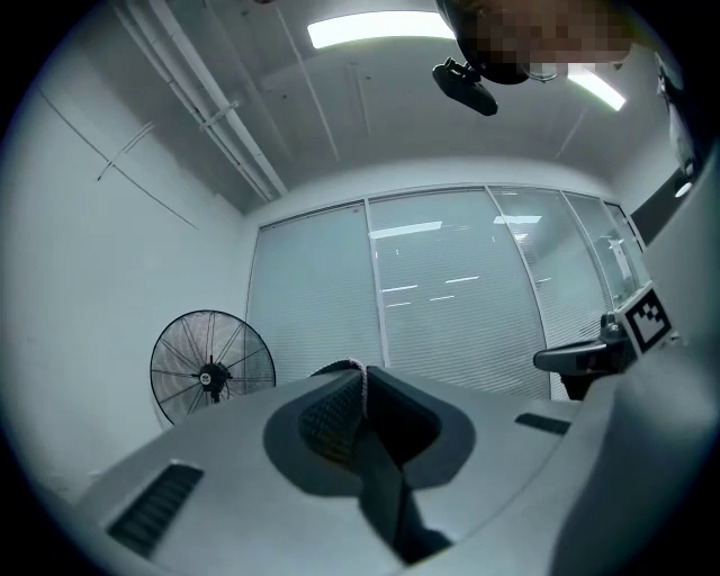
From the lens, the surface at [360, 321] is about 1021 mm away.
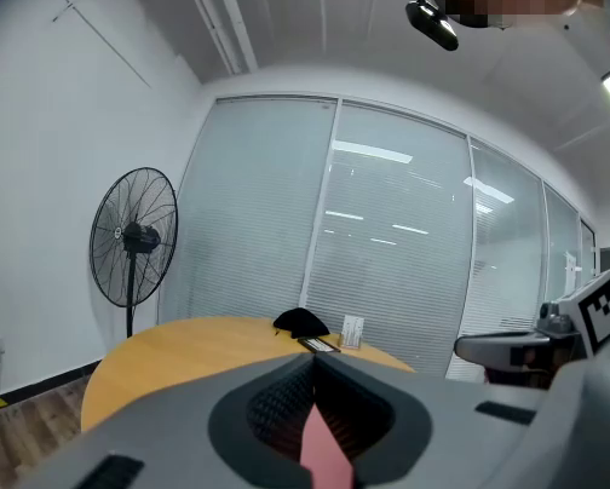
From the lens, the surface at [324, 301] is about 1002 mm away.
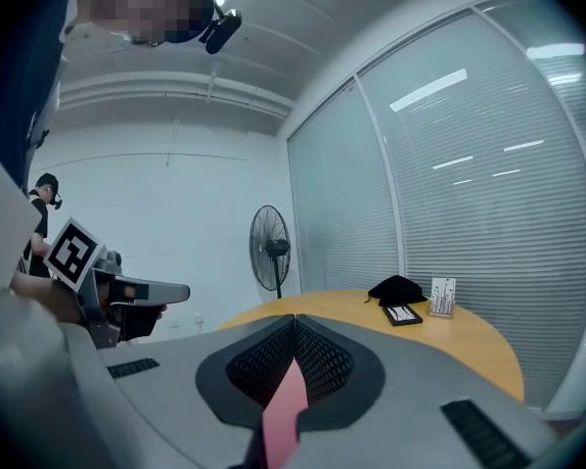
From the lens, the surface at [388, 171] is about 793 mm away.
